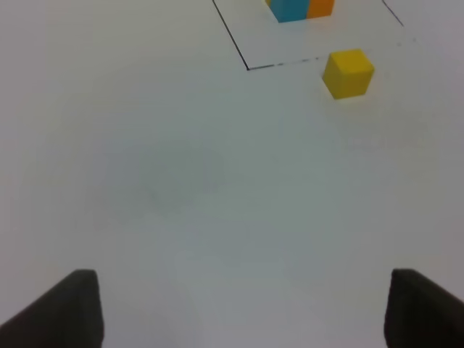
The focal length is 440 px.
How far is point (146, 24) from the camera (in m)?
0.582
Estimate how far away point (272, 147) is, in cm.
46.5
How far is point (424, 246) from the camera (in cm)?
40.2
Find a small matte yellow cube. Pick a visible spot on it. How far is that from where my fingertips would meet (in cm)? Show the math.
Where the fingertips would meet: at (248, 283), depth ≈ 12.4 cm
Small matte yellow cube: at (349, 72), depth ≈ 49.1 cm
Ahead = object depth − fingertip depth = 49.1 − 12.4 = 36.7 cm
Right of the fingertips ≈ 12.2 cm
Down from the fingertips ≈ -14.6 cm
Total distance = √(ahead² + right² + down²) = √(36.7² + 12.2² + (-14.6)²) = 41.3 cm
